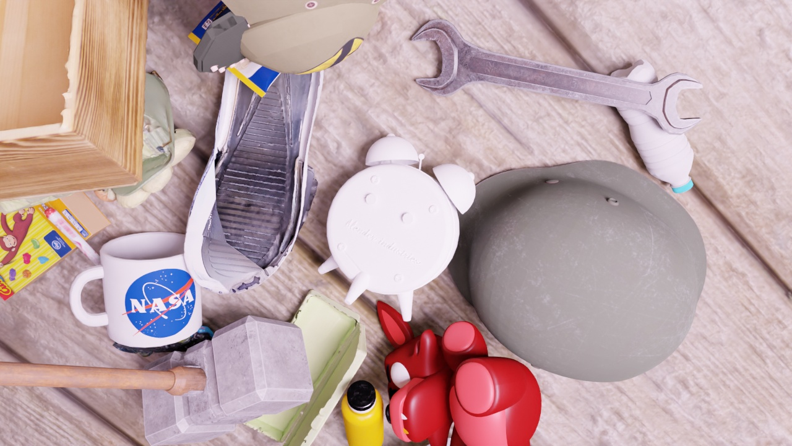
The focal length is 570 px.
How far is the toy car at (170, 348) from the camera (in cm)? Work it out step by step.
Endpoints: (120, 350), (213, 332)
Real size ≈ 10.4 cm
Size in pixels = √((213 - 120)² + (350 - 332)²) = 95 px
Distance from the camera = focal length · real size / size in pixels = 570 · 10.4 / 95 = 62.4 cm
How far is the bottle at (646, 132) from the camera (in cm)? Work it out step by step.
Endpoints: (624, 68), (684, 192)
Real size ≈ 13.4 cm
Size in pixels = √((684 - 624)² + (192 - 68)²) = 138 px
Distance from the camera = focal length · real size / size in pixels = 570 · 13.4 / 138 = 55.3 cm
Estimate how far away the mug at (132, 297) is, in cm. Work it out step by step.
Endpoints: (69, 291), (200, 291)
Real size ≈ 13.2 cm
Size in pixels = 200 - 69 = 131 px
Distance from the camera = focal length · real size / size in pixels = 570 · 13.2 / 131 = 57.4 cm
